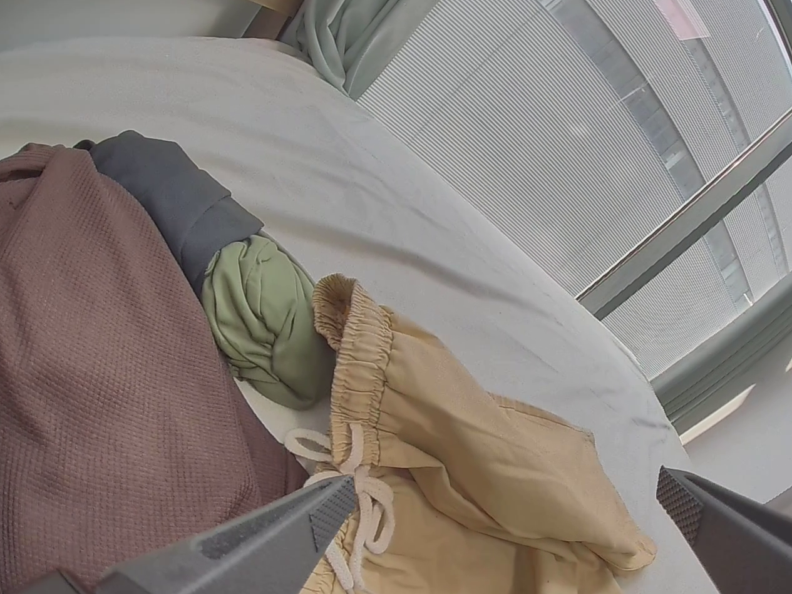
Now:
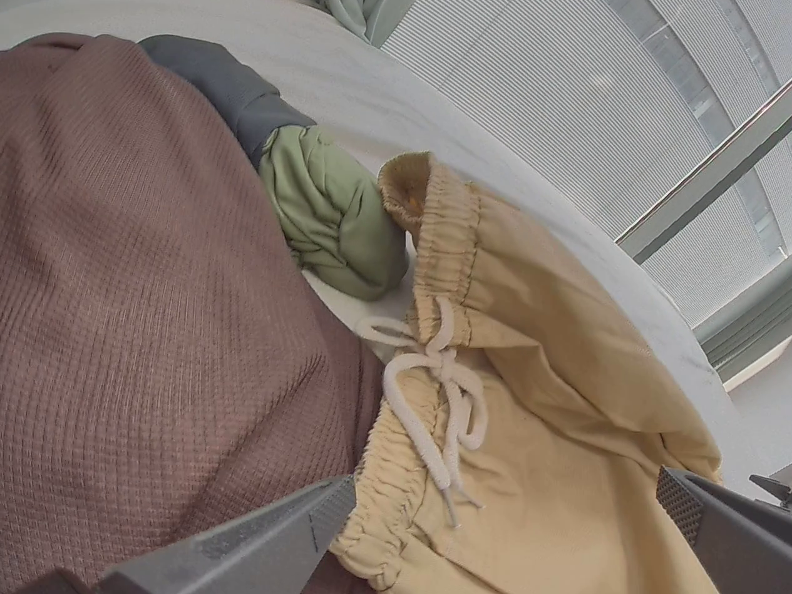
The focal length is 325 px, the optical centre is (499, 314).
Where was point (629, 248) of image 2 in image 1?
[594, 301]
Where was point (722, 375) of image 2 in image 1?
[680, 428]
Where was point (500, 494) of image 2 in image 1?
[405, 587]
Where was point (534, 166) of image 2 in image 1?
[500, 223]
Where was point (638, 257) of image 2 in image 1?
[603, 310]
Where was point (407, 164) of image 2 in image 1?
[339, 283]
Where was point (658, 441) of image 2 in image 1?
[572, 532]
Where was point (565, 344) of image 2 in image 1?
[465, 466]
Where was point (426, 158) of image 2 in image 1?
[352, 284]
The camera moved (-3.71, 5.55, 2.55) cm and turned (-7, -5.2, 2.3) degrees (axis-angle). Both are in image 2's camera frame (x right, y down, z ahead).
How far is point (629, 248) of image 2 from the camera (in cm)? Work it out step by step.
In image 1: (594, 301)
Lens distortion: small
Without the rotation = (594, 301) rotated by (7, 5.2, -2.3) degrees = (627, 255)
Shift in y = 255 - 248 = 7 px, too small to triangulate
Depth ≈ 143.3 cm
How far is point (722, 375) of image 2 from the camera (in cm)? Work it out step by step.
In image 1: (680, 428)
Lens distortion: too large to triangulate
Depth ≈ 185.5 cm
